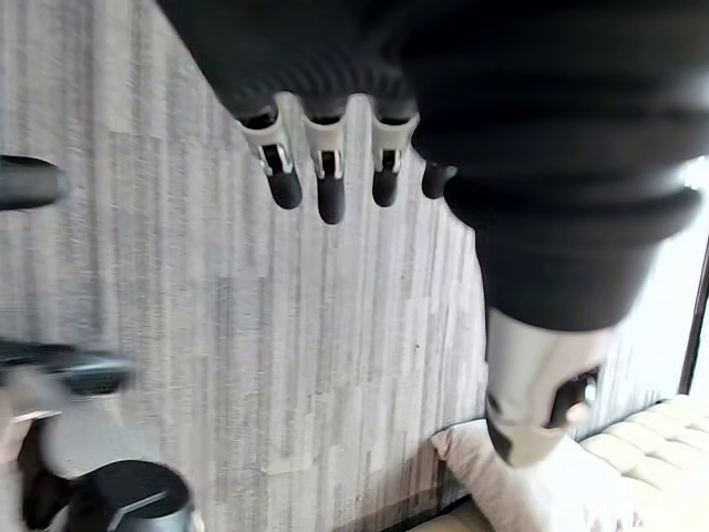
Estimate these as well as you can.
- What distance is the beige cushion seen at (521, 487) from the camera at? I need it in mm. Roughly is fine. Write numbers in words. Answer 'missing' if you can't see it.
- Eight hundred fifteen millimetres.
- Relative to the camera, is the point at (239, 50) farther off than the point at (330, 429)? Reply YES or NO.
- NO.
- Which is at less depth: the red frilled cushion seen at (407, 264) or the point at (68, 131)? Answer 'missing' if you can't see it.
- missing
